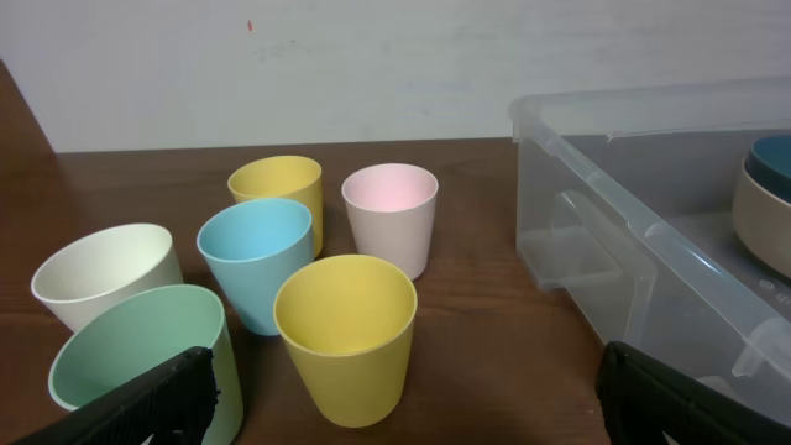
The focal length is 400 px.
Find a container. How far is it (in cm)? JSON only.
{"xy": [633, 153], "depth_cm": 35.2}
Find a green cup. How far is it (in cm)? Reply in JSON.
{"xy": [168, 320], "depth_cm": 23.3}
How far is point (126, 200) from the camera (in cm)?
47.8
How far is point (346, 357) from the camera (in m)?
0.187
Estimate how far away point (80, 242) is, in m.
0.268
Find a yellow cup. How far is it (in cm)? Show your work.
Location: (347, 298)
Edge pixels: (321, 259), (394, 405)
Size in pixels = sqrt((394 - 321)^2 + (405 - 259)^2) = 163 px
Real size ≈ 9.7 cm
Distance from the camera = focal length * real size / size in pixels = 400 * 9.7 / 163 = 23.8 cm
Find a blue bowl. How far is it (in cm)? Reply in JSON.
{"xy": [768, 165], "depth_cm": 28.9}
